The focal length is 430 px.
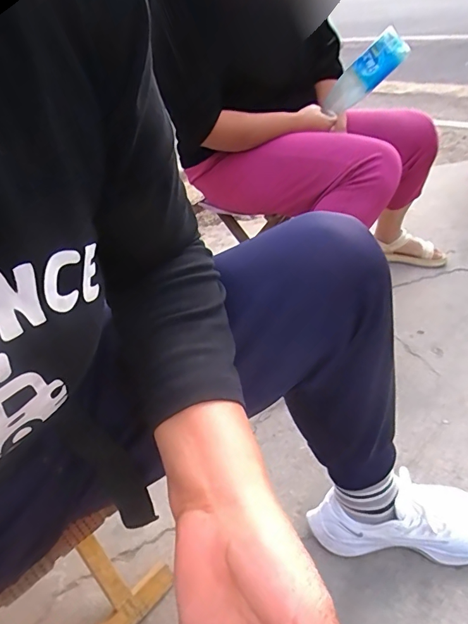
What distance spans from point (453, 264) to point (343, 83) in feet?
2.15

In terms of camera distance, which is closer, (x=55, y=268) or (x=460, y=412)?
(x=55, y=268)

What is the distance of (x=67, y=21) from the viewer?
0.18m

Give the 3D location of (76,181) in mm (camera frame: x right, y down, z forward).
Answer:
(-77, -64, 210)

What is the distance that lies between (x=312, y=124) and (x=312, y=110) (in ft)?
0.09

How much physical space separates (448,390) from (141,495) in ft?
2.18

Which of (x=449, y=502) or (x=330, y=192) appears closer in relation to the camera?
(x=449, y=502)

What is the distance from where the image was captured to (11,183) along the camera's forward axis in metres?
0.18

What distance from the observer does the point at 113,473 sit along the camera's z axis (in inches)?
15.65

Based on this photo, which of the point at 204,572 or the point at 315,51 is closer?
the point at 204,572

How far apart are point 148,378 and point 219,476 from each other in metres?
0.08

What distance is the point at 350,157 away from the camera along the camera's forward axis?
29.97 inches

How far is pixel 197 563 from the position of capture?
0.23 m

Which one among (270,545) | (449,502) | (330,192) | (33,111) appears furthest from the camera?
(330,192)

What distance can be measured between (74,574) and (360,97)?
0.92m

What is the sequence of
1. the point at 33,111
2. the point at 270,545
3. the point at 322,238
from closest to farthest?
the point at 33,111 → the point at 270,545 → the point at 322,238

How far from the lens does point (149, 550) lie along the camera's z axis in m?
0.65

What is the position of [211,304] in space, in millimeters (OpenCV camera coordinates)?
(-17, -6, 326)

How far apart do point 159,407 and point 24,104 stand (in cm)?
18.7

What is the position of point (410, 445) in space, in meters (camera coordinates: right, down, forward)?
(0.310, 0.234, 0.756)

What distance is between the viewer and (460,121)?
193.7 cm

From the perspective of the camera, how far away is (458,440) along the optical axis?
29.91 inches

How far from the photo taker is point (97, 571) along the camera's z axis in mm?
572
